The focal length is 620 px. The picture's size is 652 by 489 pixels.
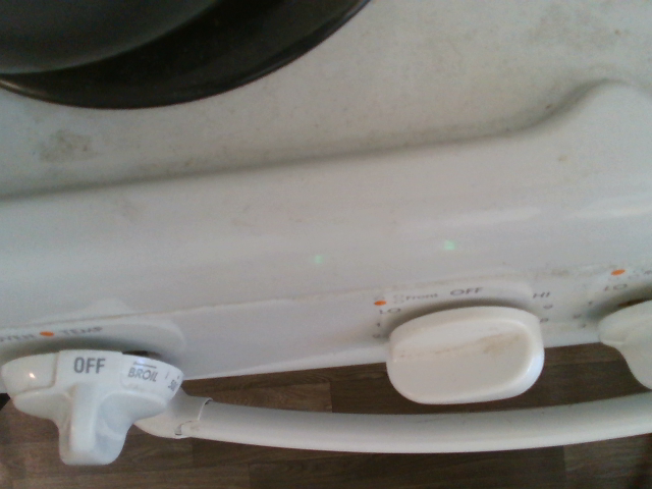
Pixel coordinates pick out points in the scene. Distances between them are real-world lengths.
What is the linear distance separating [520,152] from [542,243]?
0.083 ft

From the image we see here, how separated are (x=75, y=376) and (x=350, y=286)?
0.090 meters

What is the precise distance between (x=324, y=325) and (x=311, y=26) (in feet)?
0.308

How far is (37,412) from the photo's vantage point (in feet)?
0.664

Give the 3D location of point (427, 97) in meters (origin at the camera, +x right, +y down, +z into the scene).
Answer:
(0.026, -0.037, 0.162)

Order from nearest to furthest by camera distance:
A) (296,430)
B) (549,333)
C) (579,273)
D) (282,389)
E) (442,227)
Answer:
(442,227), (579,273), (549,333), (296,430), (282,389)

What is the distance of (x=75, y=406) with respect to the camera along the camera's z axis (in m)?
0.190

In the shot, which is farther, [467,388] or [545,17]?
[467,388]

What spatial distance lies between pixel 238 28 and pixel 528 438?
233 millimetres

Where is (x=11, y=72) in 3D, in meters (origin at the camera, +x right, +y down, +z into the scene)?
(-0.082, -0.043, 0.161)

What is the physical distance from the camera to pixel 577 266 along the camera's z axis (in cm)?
16.9

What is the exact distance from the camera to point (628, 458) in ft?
3.435

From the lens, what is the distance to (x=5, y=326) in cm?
18.2

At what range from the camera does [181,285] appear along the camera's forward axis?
0.165 m

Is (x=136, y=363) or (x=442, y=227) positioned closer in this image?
(x=442, y=227)

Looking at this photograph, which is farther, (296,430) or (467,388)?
(296,430)

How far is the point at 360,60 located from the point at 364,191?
3.7 cm

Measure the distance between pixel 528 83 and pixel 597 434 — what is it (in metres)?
0.200

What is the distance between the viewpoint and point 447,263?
0.163 m

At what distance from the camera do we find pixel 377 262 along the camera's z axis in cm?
16.2

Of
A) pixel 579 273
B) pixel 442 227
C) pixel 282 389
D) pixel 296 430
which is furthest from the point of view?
pixel 282 389

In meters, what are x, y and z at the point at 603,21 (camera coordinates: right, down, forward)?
(0.070, -0.055, 0.158)

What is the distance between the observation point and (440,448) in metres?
0.298
